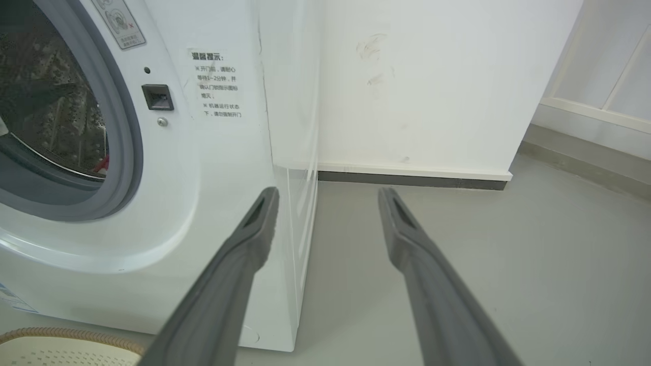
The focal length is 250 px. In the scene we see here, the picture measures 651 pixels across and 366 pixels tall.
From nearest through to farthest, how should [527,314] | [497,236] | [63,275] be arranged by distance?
[63,275] < [527,314] < [497,236]

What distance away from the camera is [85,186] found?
0.365 meters

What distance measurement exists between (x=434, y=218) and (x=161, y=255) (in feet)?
2.407

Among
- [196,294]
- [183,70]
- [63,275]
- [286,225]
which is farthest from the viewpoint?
[63,275]

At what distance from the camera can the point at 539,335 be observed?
0.494 metres

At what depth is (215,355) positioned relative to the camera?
0.054 meters

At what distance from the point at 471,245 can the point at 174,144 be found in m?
0.764

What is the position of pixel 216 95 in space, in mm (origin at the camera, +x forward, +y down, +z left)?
(189, -65, 81)

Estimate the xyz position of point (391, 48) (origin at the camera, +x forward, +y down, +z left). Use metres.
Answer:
(0.702, -0.376, -0.192)

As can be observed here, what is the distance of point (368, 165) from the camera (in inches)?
35.44

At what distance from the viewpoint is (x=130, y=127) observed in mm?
234

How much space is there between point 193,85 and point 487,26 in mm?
785

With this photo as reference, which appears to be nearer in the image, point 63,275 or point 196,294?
point 196,294

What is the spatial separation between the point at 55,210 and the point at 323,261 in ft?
1.704

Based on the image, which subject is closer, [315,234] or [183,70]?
[183,70]

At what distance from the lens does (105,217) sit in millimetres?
310

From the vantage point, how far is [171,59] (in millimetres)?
176

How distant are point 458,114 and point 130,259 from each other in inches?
34.54

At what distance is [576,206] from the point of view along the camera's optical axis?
84.1cm

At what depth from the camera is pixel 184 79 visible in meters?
0.183

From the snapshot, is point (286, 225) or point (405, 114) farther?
point (405, 114)

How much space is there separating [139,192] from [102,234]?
119mm

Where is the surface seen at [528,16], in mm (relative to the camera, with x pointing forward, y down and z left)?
(622, -432, -536)
